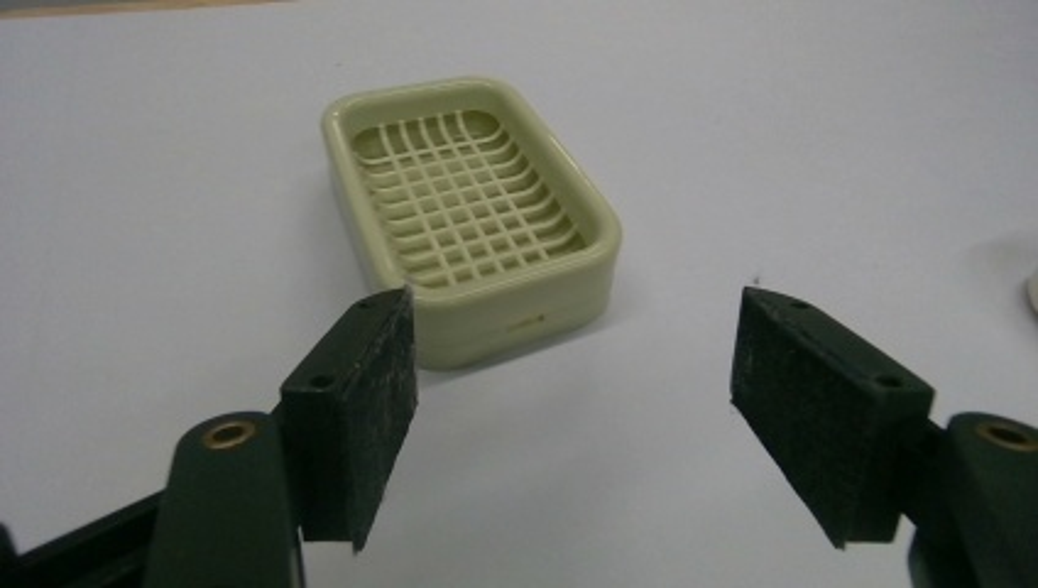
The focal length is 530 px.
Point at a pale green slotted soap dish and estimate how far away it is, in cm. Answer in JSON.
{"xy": [485, 226], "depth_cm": 20.1}
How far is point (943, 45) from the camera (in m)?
0.375
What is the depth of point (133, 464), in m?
0.151
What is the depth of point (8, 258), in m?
0.194
